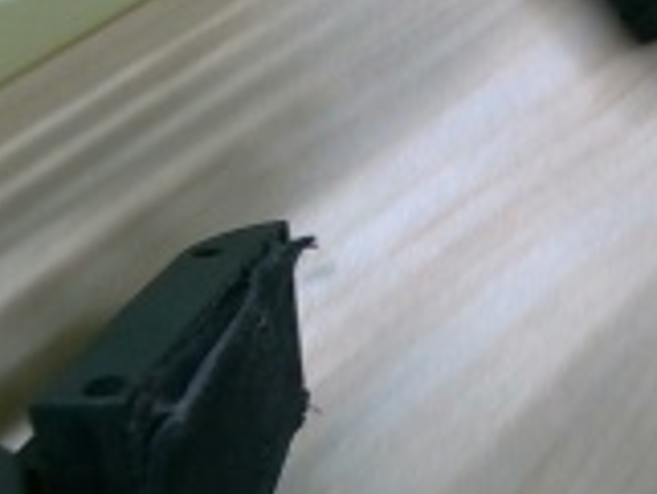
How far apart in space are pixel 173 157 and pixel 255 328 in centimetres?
5.9

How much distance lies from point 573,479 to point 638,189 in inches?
1.91

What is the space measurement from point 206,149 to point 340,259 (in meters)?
0.027

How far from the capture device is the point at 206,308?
0.081m

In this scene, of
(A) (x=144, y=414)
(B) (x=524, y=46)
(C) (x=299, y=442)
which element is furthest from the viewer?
(B) (x=524, y=46)

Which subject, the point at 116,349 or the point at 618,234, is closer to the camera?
the point at 116,349

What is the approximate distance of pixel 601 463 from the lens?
117 mm

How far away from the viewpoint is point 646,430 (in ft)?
0.390

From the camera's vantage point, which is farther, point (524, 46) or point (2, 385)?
point (524, 46)

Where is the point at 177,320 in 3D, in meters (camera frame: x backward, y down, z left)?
(-0.079, 0.006, 0.012)

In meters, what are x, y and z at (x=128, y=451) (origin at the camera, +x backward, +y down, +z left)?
(-0.067, 0.014, 0.013)

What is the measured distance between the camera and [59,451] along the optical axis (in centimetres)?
6.9

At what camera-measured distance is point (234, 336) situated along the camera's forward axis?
81mm

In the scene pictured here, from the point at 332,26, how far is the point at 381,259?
44mm

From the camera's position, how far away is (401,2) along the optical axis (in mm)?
154

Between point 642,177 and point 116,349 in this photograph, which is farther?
point 642,177

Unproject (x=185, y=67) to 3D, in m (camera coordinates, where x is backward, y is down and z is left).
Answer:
(-0.147, -0.028, 0.021)

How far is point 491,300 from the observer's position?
128mm

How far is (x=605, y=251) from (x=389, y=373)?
0.039 m

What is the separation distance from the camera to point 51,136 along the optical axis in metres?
0.141

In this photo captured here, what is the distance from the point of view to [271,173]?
138 millimetres

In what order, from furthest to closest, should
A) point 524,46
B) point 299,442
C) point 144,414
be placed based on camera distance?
point 524,46, point 299,442, point 144,414

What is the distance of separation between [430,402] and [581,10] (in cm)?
7.8
